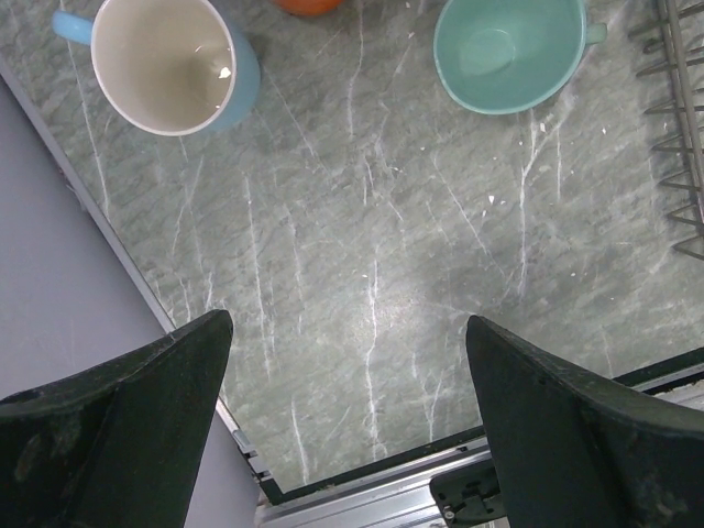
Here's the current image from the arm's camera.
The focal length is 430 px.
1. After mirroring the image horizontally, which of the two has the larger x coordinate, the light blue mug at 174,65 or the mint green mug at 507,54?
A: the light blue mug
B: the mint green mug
A
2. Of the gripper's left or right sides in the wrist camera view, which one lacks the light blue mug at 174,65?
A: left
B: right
B
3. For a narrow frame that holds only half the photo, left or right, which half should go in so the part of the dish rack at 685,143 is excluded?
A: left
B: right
A
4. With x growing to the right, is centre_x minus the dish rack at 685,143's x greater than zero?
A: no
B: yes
A
